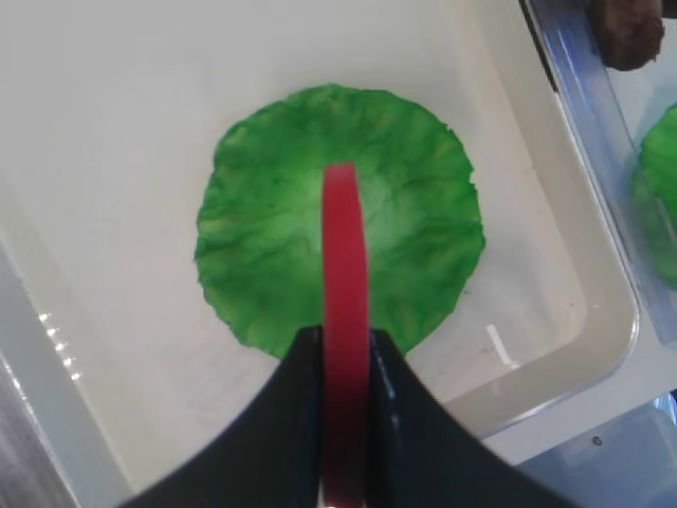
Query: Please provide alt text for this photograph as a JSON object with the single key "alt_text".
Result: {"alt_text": "A red and black gripper above a round, ruffled green piece in a pale tray."}
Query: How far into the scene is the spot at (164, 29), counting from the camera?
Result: 8.8 inches
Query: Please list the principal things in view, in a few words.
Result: Green leaf-like pieces, pale tray, brown object, red-and-black gripper
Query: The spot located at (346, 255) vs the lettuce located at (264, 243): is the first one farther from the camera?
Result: No
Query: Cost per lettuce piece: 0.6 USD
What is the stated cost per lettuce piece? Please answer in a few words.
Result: 0.6 USD
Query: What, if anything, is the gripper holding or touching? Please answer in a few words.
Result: Unclear; possibly the green leaf-like piece
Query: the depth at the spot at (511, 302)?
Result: 9.7 inches
